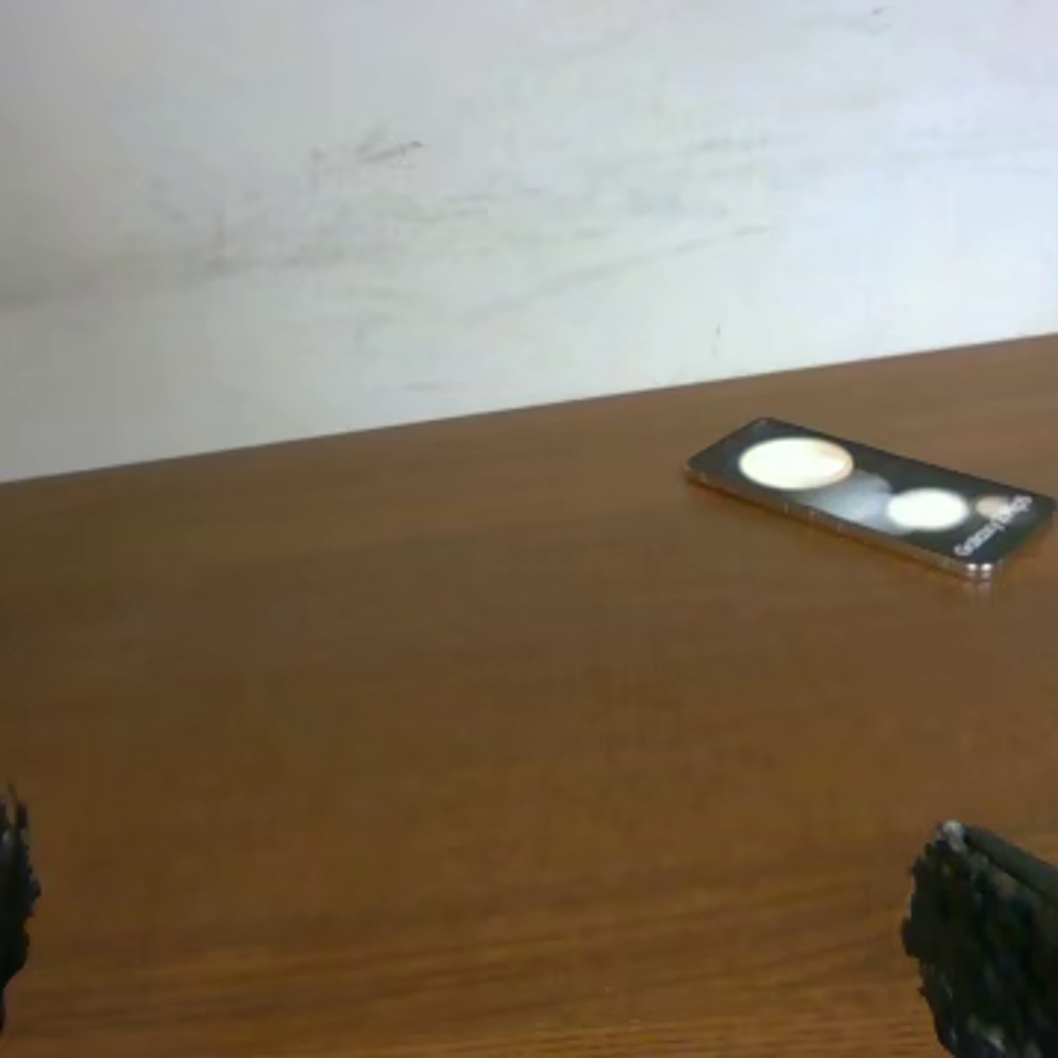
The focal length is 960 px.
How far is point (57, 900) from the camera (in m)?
0.324
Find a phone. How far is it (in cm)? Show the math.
Position in the image: (941, 515)
Edges: (704, 450), (1027, 541)
Apparent size = sqrt((1027 - 704)**2 + (541 - 450)**2) = 336 px
Real size ~ 16.3 cm
Depth = focal length * real size / apparent size = 960 * 16.3 / 336 = 46.6 cm
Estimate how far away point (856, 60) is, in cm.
52.0
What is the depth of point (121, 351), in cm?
60.4
